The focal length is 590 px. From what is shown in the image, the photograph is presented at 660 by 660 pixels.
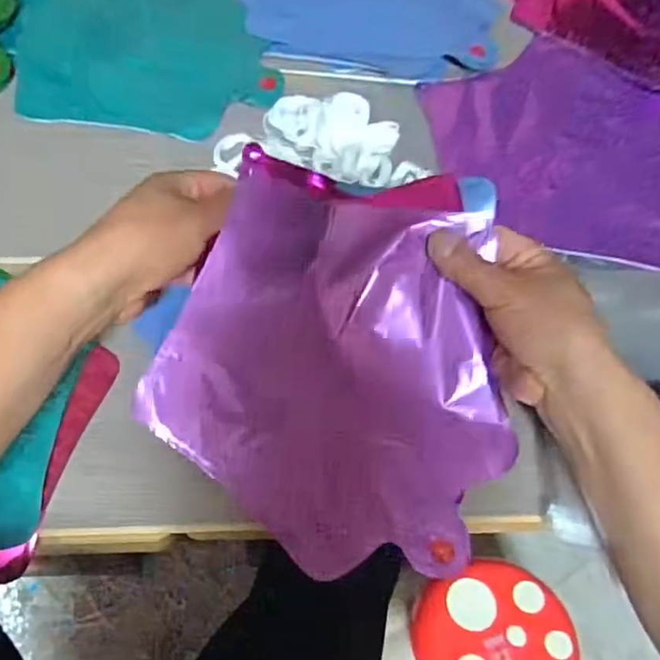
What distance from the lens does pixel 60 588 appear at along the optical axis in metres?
0.941

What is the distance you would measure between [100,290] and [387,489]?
0.688 feet

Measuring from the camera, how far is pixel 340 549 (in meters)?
0.352

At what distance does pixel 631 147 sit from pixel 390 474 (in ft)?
1.250

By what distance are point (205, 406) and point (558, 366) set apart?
0.204 meters

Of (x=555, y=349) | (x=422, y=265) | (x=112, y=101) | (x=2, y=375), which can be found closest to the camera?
(x=2, y=375)

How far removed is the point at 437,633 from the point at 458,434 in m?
0.568

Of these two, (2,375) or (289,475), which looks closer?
(2,375)

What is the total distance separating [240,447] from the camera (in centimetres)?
36.0

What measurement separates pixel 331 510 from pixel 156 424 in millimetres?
122

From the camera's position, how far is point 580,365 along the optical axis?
0.351m

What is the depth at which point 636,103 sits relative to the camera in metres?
0.618

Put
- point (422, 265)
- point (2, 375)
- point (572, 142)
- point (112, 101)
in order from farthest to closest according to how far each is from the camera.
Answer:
1. point (572, 142)
2. point (112, 101)
3. point (422, 265)
4. point (2, 375)

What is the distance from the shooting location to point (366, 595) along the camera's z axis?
576mm

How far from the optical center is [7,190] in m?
0.666

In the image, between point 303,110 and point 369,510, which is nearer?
point 369,510

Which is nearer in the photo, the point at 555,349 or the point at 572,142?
the point at 555,349

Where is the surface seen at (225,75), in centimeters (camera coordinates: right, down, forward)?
(-9.7, -21.9, 54.8)

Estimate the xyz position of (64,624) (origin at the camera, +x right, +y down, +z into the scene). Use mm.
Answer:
(-471, 526, 926)

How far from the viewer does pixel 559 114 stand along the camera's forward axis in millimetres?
601

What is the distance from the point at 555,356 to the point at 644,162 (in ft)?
0.951

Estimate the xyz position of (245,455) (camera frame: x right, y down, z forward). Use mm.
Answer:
(-54, 81, 360)

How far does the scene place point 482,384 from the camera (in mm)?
393
